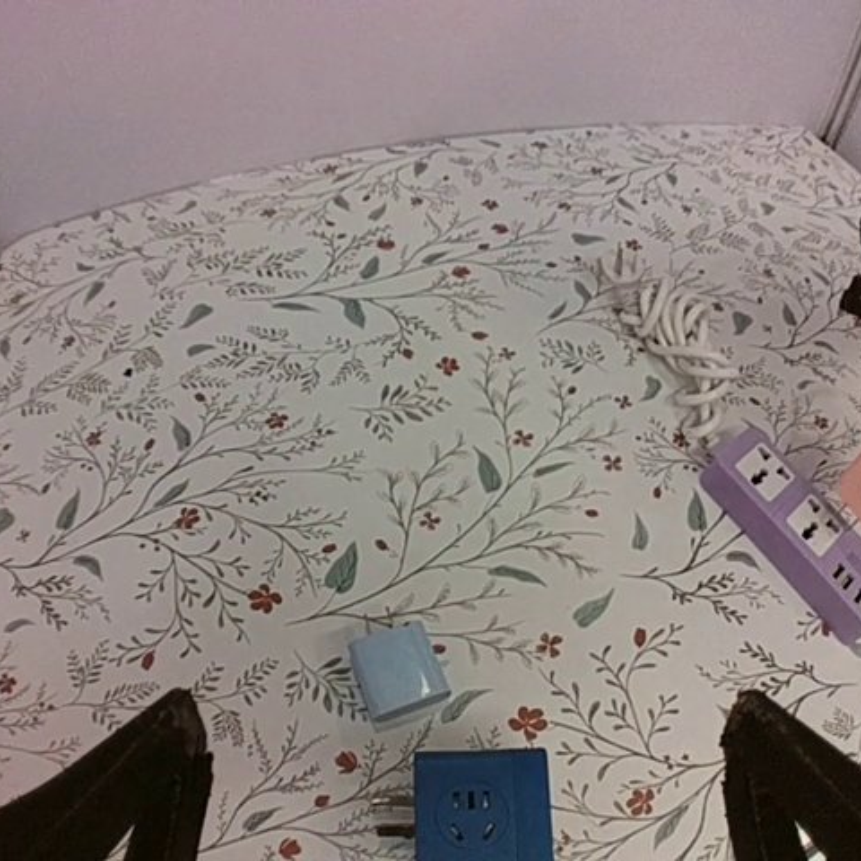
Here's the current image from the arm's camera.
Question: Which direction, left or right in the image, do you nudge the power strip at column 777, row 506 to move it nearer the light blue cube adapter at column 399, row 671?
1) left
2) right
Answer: 1

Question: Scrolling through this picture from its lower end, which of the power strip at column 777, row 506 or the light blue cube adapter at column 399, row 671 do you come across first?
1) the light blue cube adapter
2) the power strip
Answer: 1

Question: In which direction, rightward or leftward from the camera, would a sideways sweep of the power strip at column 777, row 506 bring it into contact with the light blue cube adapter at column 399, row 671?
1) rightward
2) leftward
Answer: 2

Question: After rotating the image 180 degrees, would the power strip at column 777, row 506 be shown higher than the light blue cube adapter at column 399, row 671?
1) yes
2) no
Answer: 2

